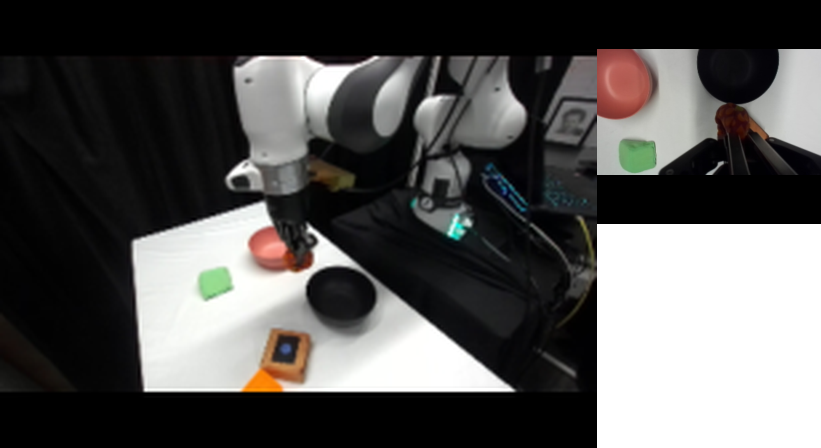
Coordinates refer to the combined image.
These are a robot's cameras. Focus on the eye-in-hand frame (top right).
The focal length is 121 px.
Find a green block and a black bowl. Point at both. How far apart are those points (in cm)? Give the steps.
Green block: pixel (637, 155), depth ≈ 33.2 cm
Black bowl: pixel (738, 74), depth ≈ 32.6 cm
Offset across the image ≈ 35.4 cm
Depth offset = 33.2 − 32.6 = 0.6 cm
Straight-line distance = √(offset across the image² + depth offset²) = √(35.4² + 0.6²) = 35.4 cm
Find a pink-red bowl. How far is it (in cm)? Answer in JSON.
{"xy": [619, 82], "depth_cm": 32.3}
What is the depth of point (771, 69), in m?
0.282
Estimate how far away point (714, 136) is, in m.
0.363
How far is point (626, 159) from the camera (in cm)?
32.6
